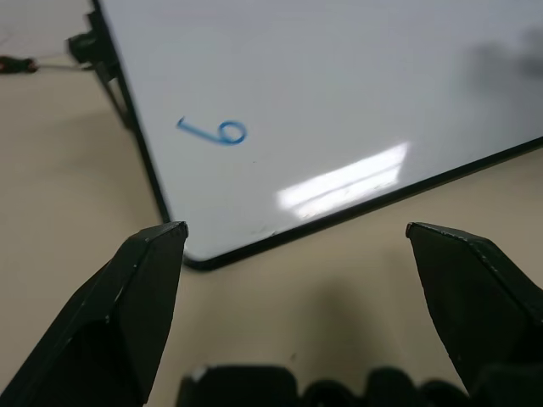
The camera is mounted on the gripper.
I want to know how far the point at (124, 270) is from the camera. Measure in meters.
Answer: 0.067
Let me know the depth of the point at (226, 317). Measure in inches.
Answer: 4.9
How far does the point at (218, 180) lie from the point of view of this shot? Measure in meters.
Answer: 0.148
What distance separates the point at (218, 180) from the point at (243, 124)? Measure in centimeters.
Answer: 3.0
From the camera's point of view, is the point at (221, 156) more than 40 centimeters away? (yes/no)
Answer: No.
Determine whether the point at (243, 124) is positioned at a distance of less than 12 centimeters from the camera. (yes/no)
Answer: No.
